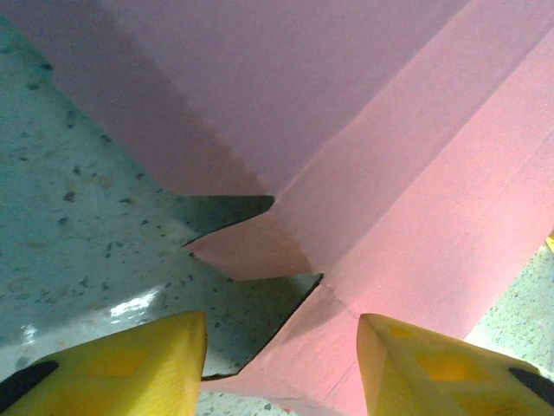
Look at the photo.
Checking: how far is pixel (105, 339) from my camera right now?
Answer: Approximately 0.07 meters.
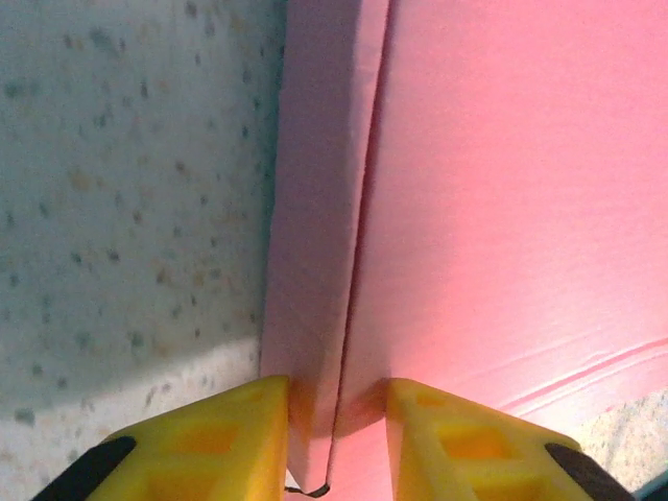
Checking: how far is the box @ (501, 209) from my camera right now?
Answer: Approximately 0.09 meters.
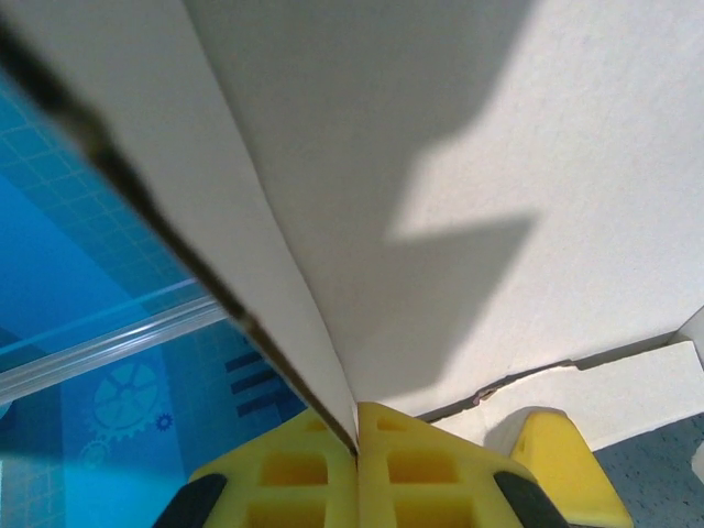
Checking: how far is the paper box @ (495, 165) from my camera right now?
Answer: Approximately 0.08 meters.
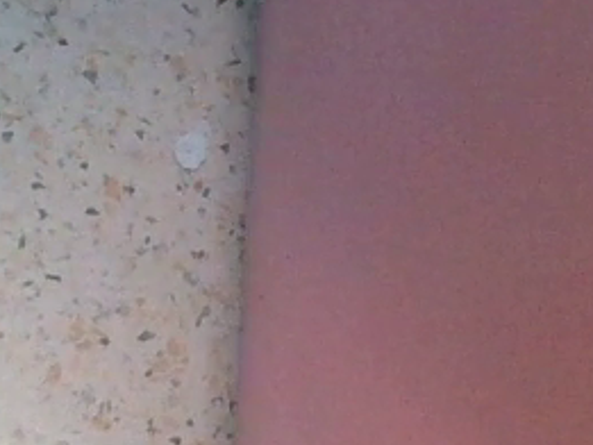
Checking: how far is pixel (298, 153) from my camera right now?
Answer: Approximately 0.17 meters.
